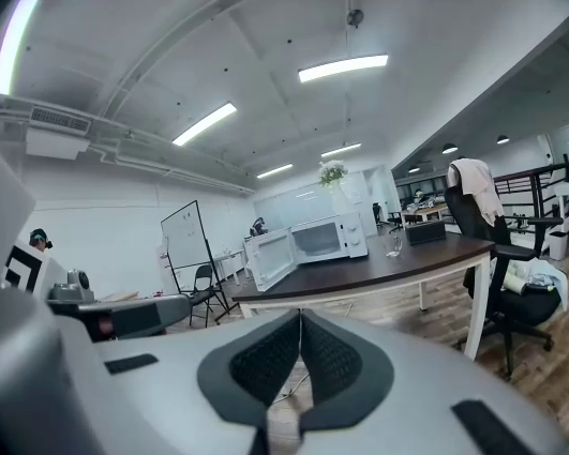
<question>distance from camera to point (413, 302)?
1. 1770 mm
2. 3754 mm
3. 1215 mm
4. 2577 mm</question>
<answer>3</answer>
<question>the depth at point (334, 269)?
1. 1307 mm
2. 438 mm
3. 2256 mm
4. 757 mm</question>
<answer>4</answer>
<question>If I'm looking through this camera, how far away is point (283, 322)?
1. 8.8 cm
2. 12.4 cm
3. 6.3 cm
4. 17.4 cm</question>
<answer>1</answer>
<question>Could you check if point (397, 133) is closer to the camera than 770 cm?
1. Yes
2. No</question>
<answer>1</answer>
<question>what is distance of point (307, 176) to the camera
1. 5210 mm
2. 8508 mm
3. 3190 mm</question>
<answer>1</answer>
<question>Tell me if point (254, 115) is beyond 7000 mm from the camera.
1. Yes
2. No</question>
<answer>2</answer>
